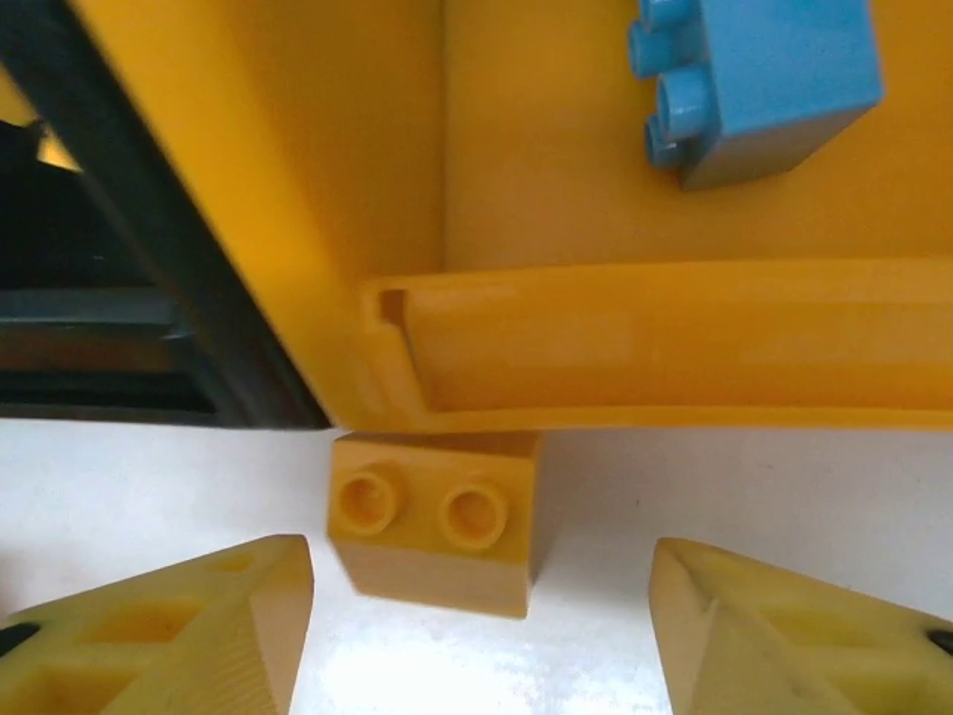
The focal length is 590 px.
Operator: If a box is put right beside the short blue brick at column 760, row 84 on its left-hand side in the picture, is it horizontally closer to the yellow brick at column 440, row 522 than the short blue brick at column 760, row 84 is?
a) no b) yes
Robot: b) yes
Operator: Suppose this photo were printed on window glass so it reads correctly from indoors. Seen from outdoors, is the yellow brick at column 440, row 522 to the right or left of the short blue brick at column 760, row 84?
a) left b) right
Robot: b) right
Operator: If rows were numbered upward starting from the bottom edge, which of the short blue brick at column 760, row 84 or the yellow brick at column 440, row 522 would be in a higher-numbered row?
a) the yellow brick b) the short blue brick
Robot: b) the short blue brick
